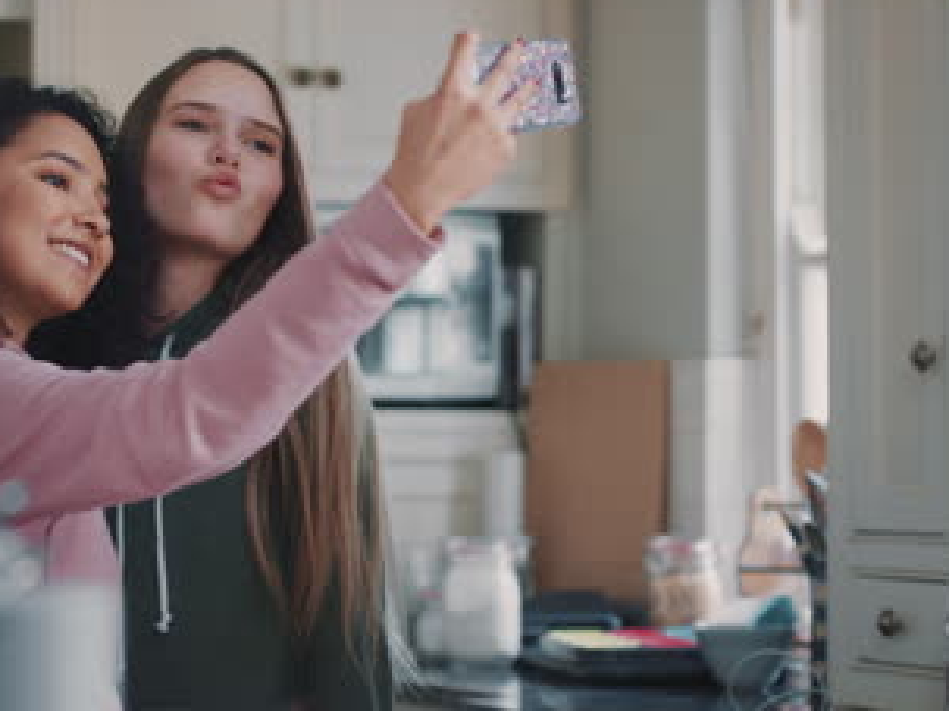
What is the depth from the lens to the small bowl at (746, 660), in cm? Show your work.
Opposite edges: (697, 639), (794, 639)
True span across the line of sight ≈ 12.7 cm
Span in pixels = 794 - 697 = 97 px
Focal length ≈ 2000 px
Depth = focal length · true span / span in pixels = 2000 · 12.7 / 97 = 261.9 cm
